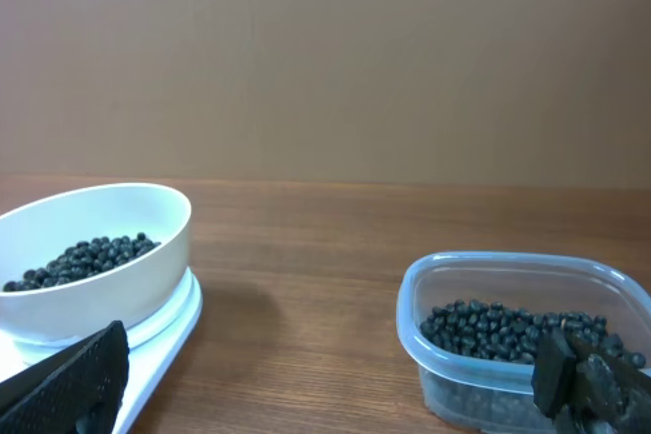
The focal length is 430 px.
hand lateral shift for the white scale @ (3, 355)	left by 10 inches
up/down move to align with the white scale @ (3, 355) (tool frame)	down by 7 inches
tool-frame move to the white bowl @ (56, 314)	left by 7 inches, then down by 4 inches, then forward by 6 inches
